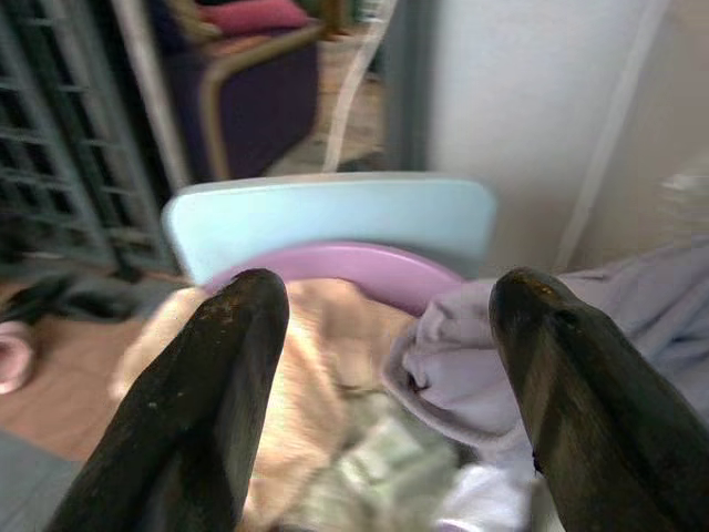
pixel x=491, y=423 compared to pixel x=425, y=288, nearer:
Pixel x=491, y=423.
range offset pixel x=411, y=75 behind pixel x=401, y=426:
0.420 m.
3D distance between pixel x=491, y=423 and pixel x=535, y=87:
0.646 m.
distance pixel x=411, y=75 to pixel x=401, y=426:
0.604 m.
